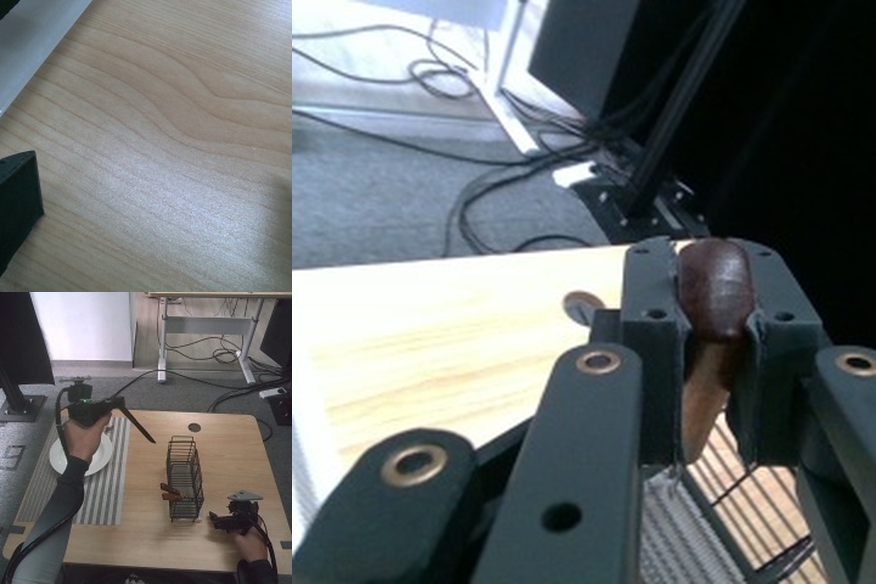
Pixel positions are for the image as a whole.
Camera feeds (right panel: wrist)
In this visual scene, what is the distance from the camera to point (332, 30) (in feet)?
6.614

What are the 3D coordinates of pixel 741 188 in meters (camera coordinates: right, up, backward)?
(0.478, 0.314, -1.553)

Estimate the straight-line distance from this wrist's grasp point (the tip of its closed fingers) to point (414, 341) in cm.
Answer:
39.1

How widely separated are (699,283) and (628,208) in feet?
6.142

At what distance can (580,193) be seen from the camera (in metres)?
1.955

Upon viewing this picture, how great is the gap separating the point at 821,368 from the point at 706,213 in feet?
5.691

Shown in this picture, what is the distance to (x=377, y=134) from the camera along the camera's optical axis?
5.782 feet

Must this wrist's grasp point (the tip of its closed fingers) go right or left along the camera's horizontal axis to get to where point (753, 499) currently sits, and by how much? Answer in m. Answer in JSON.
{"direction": "right", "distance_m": 0.124}

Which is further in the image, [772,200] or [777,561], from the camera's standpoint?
[772,200]

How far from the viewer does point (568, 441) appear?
0.202ft

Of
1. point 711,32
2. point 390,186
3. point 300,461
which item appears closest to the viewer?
point 300,461

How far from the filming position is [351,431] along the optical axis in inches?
15.46

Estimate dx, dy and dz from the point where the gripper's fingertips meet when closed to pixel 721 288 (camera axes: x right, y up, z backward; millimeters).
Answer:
(-2, 3, 17)

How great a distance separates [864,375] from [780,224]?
1493 mm

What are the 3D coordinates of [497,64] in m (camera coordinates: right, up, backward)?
(-0.328, 0.893, -2.142)

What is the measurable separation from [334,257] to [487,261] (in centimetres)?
96.2

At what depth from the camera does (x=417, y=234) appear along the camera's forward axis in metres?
1.526

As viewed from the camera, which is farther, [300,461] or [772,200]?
[772,200]

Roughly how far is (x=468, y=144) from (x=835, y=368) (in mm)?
1956

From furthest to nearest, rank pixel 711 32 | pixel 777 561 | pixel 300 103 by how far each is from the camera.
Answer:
pixel 300 103 > pixel 711 32 > pixel 777 561

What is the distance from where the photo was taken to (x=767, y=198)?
1.476 metres

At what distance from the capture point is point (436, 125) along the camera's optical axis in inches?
75.36

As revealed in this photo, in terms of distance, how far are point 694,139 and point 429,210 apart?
847 millimetres

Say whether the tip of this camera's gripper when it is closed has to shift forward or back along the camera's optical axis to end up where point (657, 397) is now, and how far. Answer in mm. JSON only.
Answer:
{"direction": "back", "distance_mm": 23}

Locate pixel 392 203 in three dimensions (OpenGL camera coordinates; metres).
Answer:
(-0.525, 0.249, -1.577)

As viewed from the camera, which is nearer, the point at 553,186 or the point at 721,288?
the point at 721,288

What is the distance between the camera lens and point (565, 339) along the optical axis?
0.520 metres
